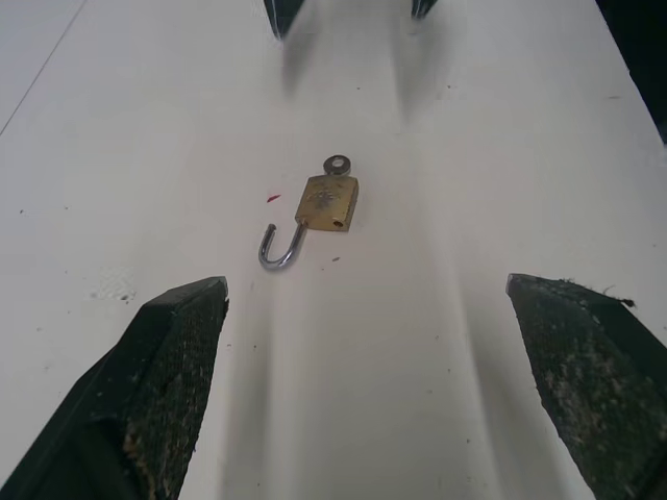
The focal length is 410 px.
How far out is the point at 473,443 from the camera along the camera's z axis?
124mm

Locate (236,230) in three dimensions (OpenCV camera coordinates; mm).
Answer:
(-44, -10, 187)

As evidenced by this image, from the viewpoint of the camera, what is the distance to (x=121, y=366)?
0.206ft

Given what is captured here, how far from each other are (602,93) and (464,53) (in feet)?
0.22

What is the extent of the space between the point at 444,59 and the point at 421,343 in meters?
0.15

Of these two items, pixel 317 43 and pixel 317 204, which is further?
pixel 317 43

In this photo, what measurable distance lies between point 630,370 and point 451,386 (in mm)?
77

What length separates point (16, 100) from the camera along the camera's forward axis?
0.30m

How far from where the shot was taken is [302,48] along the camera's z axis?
0.24m

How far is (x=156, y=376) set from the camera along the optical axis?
64 mm

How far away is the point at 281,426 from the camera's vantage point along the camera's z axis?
0.463 ft

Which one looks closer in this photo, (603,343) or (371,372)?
(603,343)

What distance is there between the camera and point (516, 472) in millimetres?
118

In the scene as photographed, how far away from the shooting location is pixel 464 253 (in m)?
0.15

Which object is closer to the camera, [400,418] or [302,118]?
[400,418]

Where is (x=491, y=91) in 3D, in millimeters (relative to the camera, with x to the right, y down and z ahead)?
(75, -76, 192)

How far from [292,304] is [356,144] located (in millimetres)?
84

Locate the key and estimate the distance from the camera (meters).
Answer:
(336, 165), 0.192 meters
